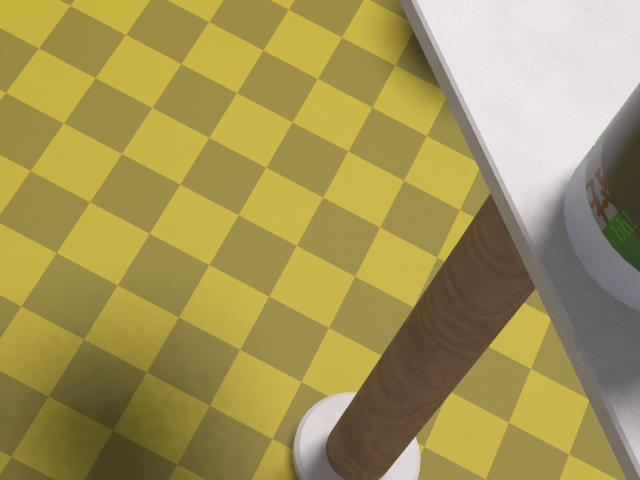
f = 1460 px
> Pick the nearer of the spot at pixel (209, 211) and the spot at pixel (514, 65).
the spot at pixel (514, 65)
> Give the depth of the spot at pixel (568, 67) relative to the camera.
16.3 inches
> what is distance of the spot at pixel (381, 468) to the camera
24.2 inches
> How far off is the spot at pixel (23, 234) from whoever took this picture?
25.8 inches
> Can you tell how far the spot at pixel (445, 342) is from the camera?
20.0 inches
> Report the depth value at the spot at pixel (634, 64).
16.5 inches
